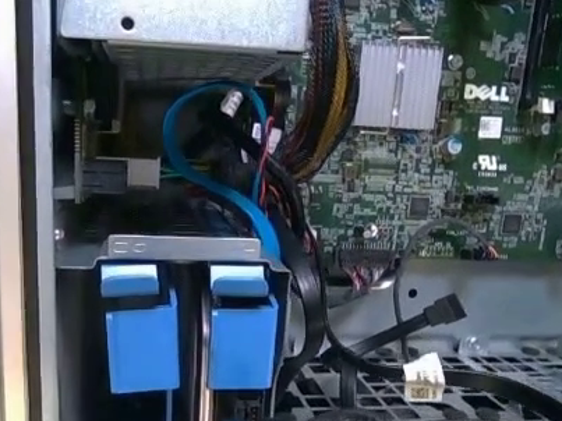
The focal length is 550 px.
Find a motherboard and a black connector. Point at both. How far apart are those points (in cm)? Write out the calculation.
Motherboard: pixel (532, 149), depth ~ 30.4 cm
Black connector: pixel (448, 310), depth ~ 28.9 cm
Difference in the image plane ~ 10.3 cm
Depth difference = 30.4 - 28.9 = 1.5 cm
Straight-line distance = sqrt(difference in the image plane**2 + depth difference**2) = sqrt(10.3**2 + 1.5**2) = 10.4 cm
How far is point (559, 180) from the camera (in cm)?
30.9
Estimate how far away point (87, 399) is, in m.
0.261
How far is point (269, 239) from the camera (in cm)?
20.5
